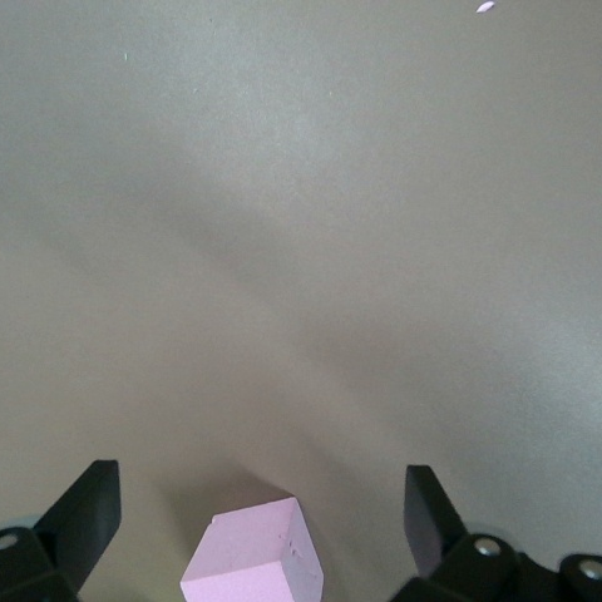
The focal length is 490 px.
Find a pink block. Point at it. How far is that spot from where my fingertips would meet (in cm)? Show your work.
Where the fingertips would meet: at (263, 490), depth ≈ 16.4 cm
Pink block: at (255, 557), depth ≈ 26.9 cm
Forward = object depth - fingertip depth = 26.9 - 16.4 = 10.5 cm
Right of the fingertips ≈ -1.1 cm
Down from the fingertips ≈ 7.8 cm
Distance = √(forward² + right² + down²) = √(10.5² + (-1.1)² + 7.8²) = 13.1 cm
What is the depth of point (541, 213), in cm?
27.5
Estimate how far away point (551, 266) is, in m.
0.278
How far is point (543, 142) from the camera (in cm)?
26.9
